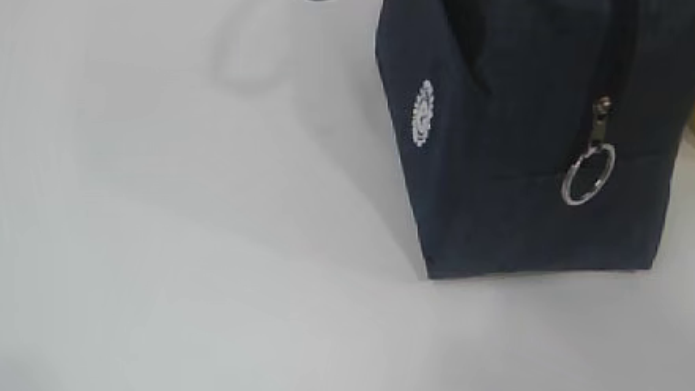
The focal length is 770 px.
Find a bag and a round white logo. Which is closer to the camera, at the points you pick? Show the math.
Bag: pixel (544, 65), depth ≈ 30.8 cm
Round white logo: pixel (424, 101), depth ≈ 40.7 cm
Compare the depths: 30.8 < 40.7
Closer: bag
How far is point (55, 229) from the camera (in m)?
0.46
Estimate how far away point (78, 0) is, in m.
0.60
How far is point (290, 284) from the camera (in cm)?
43.0
